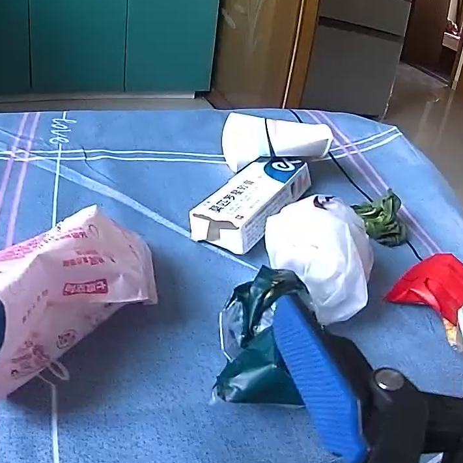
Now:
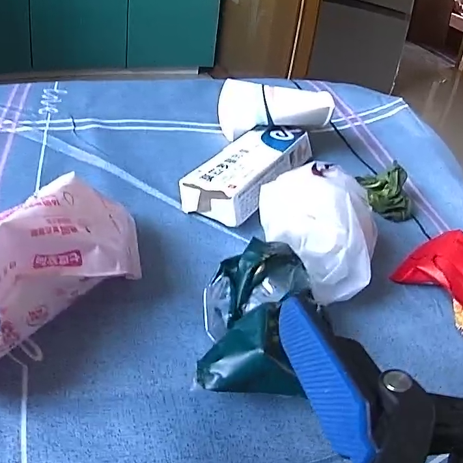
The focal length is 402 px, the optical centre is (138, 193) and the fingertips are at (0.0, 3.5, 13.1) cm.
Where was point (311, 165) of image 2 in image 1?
[313, 198]
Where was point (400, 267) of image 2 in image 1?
[395, 288]
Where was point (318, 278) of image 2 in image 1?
[319, 301]
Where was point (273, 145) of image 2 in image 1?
[275, 176]
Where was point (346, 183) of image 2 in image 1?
[345, 214]
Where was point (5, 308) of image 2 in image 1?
[38, 333]
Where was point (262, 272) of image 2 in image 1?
[271, 297]
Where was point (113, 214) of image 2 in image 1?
[132, 244]
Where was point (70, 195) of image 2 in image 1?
[94, 227]
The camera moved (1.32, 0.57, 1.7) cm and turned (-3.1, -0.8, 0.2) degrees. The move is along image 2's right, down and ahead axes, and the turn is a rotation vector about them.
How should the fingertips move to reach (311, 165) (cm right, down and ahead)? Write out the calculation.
In image 1: (313, 198)
Lens distortion: too large to triangulate
Depth by eye ≈ 20.8 cm
Right of the camera ≈ 9.6 cm
Down from the camera ≈ -1.5 cm
Offset = (right, down, depth) - fingertips = (9.6, -1.5, 20.8) - (0.0, 3.5, 13.1) = (9.6, -5.0, 7.7) cm
Between the fingers? no
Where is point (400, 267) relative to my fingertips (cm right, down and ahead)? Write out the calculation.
In image 1: (395, 288)
Lens distortion: too large to triangulate
Depth by eye ≈ 21.2 cm
Right of the camera ≈ 16.7 cm
Down from the camera ≈ 4.7 cm
Offset = (right, down, depth) - fingertips = (16.7, 4.7, 21.2) - (0.0, 3.5, 13.1) = (16.7, 1.2, 8.1) cm
Between the fingers? no
